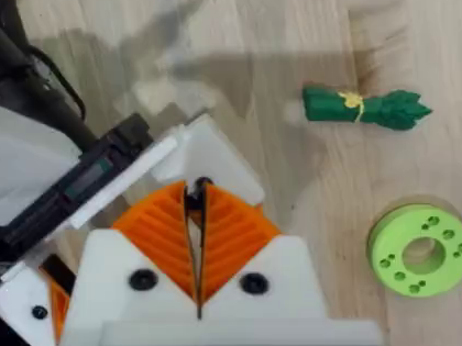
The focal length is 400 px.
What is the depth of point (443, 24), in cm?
34.1
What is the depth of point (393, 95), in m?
0.346
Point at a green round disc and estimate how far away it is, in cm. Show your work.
Pixel: (419, 245)
Opposite edges: (399, 208), (441, 292)
Span in pixels = sqrt((441 - 399)^2 + (292 - 208)^2) = 94 px
Physical span: about 9.0 cm
Depth = focal length * physical span / span in pixels = 400 * 9.0 / 94 = 38.3 cm
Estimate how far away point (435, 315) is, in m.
0.403
